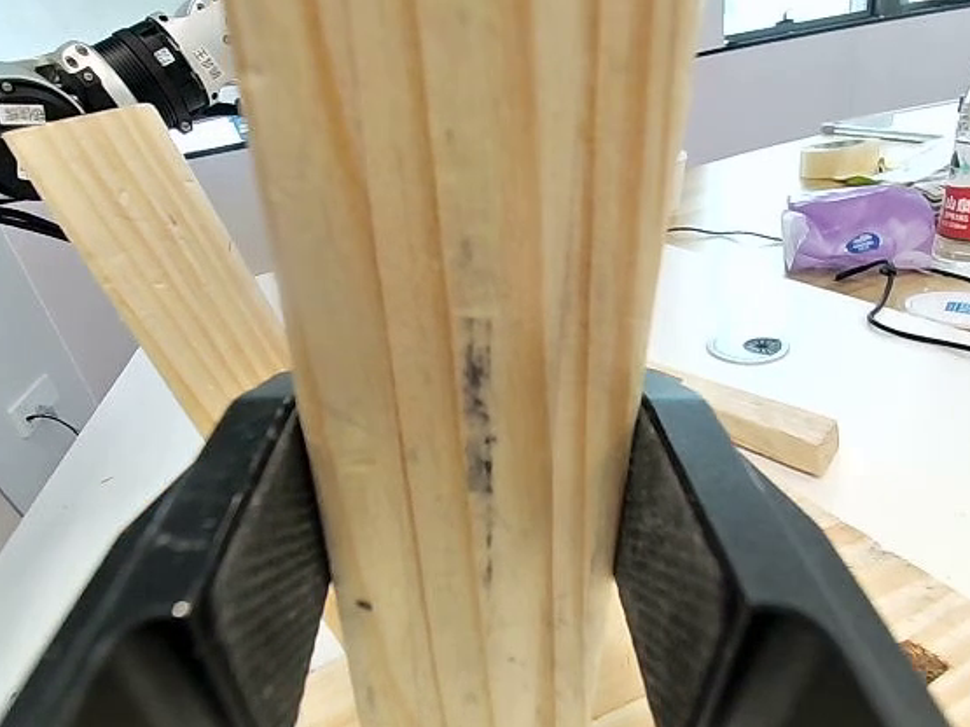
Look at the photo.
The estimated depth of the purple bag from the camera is 527 mm.
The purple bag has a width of 80 mm.
